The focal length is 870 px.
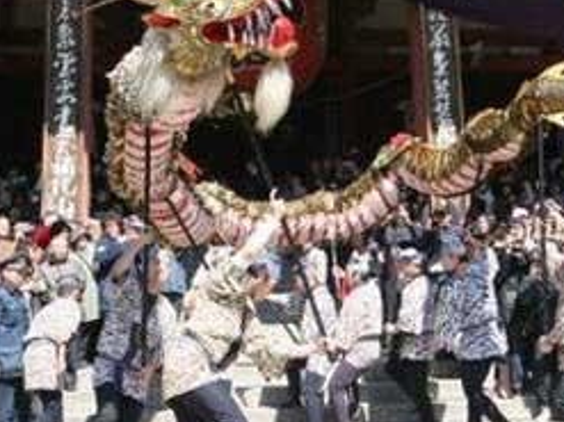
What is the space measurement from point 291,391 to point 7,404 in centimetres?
226

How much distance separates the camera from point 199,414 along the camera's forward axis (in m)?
4.70

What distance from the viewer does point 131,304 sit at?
5589 mm

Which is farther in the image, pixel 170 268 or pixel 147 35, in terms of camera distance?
pixel 170 268

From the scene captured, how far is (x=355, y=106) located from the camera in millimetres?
14812

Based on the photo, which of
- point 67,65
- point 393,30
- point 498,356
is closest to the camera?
point 498,356

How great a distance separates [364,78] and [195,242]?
9400mm

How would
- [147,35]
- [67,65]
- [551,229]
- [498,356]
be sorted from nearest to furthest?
[147,35] < [498,356] < [551,229] < [67,65]

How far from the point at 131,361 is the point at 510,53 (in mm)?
10752

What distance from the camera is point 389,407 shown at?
7.64 meters

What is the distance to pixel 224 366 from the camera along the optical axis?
4.81 meters

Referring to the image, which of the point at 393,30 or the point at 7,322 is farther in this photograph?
the point at 393,30

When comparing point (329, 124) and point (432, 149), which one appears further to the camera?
point (329, 124)

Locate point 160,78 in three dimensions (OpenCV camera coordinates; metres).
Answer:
(-0.64, -0.70, 4.60)

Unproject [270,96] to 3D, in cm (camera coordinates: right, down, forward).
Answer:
(-6, -64, 485)

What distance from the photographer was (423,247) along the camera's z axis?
312 inches

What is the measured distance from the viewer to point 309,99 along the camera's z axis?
1466 centimetres

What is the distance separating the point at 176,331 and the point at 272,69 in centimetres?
155

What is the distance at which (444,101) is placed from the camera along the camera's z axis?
32.6 ft

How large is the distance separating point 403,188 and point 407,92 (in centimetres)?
939

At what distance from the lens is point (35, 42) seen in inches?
556

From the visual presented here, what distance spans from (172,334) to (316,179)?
8.43 meters

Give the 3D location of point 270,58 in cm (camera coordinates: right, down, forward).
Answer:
(-6, -86, 485)
